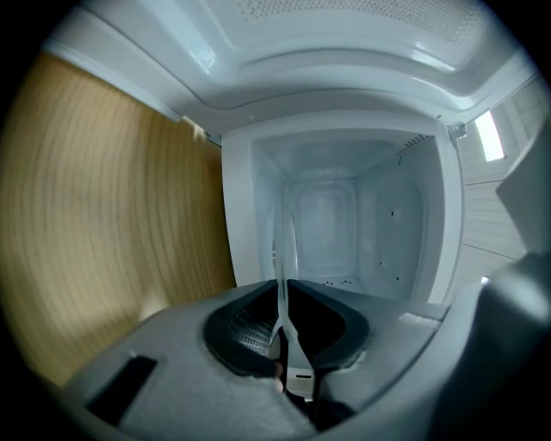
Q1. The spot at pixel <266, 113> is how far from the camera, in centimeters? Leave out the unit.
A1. 8.2

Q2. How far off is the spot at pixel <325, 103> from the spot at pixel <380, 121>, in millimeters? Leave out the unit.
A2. 54

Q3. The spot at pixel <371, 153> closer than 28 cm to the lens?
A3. Yes.

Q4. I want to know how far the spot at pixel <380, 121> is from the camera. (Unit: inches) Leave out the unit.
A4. 3.0

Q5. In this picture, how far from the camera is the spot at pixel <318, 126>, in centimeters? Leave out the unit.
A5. 9.2

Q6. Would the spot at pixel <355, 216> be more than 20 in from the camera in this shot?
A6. No.

